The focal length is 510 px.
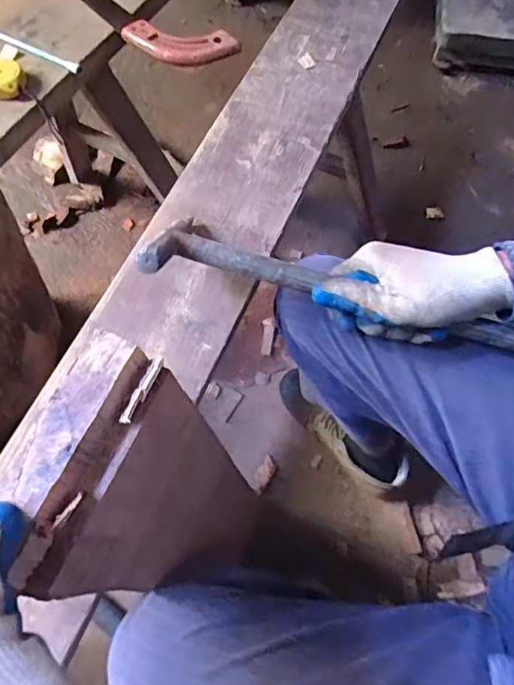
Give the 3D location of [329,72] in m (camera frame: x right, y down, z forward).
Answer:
(0.091, -0.337, 0.613)

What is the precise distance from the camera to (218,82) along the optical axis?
1182mm

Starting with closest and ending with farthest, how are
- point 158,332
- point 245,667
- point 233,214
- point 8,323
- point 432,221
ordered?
point 245,667 → point 158,332 → point 233,214 → point 8,323 → point 432,221

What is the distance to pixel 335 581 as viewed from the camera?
33.32 inches

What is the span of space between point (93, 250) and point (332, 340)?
744mm

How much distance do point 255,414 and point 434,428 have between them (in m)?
0.479

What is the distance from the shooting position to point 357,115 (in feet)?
2.346

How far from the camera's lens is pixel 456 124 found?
1.175 meters

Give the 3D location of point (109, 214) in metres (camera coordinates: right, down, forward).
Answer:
(-0.331, -0.286, 1.103)

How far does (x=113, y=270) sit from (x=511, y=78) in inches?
39.94

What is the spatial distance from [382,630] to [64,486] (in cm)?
30.4

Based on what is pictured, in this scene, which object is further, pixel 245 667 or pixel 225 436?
pixel 225 436

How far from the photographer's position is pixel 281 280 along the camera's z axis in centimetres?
43.7

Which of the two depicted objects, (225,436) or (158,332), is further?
(225,436)

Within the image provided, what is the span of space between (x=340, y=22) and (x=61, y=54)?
14.68 inches

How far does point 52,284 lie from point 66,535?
882mm

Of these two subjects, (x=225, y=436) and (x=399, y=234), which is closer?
(x=225, y=436)

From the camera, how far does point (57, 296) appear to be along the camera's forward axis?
40.53 inches

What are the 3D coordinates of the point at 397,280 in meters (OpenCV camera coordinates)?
(0.111, -0.050, 0.410)

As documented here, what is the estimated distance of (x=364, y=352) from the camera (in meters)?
0.484

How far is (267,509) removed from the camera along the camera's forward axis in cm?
87.5

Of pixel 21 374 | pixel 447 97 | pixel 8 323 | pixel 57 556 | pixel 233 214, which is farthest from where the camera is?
pixel 447 97

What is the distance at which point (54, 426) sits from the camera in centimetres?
24.2
